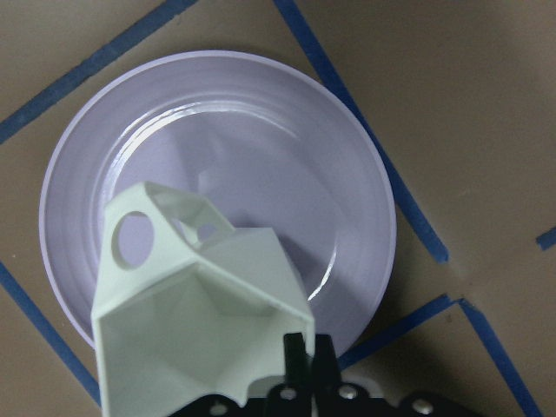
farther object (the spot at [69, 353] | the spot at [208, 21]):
spot at [69, 353]
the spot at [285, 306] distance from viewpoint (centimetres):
15.7
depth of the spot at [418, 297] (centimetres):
25.6
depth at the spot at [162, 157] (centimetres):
23.8
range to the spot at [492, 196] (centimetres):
24.5
